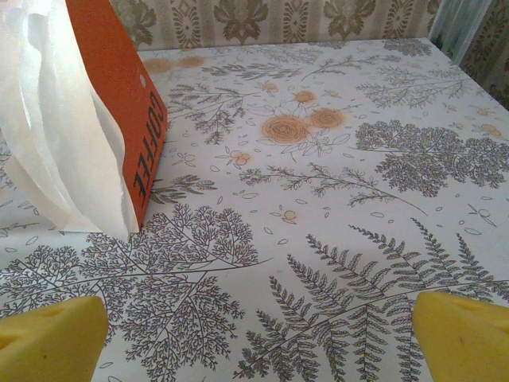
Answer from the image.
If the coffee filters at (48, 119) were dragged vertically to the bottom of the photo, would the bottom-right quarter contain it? no
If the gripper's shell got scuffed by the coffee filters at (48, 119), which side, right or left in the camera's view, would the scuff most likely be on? left
